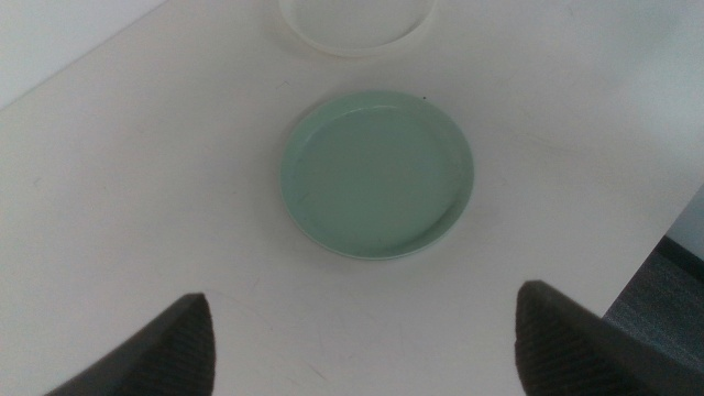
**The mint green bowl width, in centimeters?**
19 cm.

